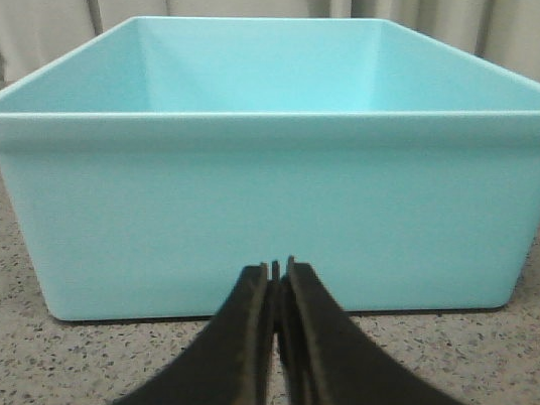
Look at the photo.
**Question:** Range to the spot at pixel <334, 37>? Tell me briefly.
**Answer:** Depth: 18.4 inches.

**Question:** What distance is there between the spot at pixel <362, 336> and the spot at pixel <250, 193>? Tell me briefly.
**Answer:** Around 4.7 inches, point to point.

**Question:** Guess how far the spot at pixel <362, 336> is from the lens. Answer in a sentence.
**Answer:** The spot at pixel <362, 336> sits about 3.3 inches away.

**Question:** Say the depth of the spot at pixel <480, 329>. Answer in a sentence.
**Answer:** That's 9.0 inches.

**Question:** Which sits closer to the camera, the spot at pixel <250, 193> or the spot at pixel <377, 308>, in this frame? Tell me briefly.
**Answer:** The spot at pixel <250, 193>.

